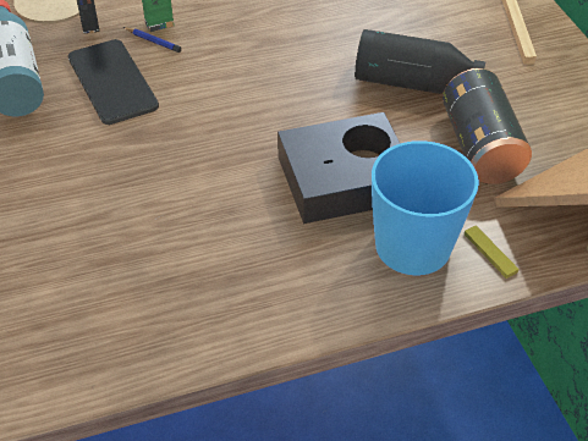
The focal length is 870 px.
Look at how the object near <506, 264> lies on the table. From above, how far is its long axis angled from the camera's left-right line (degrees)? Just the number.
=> 59
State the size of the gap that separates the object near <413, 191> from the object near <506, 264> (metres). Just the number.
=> 0.017
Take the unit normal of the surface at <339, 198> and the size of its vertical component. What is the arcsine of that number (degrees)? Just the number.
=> 1
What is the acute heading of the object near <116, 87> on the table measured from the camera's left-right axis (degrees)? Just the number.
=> 63
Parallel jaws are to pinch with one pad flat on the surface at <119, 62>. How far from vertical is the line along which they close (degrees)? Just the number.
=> 0
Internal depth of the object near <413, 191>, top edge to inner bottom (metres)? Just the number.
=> 0.092
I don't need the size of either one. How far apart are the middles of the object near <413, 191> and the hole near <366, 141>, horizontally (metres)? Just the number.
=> 0.122
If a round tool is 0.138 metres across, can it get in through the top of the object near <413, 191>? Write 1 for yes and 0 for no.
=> 0
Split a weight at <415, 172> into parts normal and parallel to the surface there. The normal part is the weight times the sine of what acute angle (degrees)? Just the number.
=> 6
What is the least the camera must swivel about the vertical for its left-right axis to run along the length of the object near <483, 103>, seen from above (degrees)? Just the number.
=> 82
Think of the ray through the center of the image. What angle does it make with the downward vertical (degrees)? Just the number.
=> 42
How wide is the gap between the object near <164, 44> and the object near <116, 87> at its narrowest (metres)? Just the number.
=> 0.022
